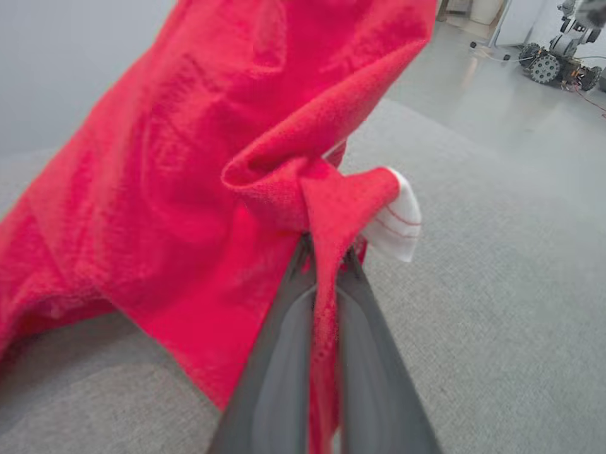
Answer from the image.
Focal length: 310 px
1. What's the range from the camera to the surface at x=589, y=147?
132.9 centimetres
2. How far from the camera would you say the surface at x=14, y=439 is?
12.3 centimetres
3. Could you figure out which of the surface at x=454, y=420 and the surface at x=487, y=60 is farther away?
the surface at x=487, y=60
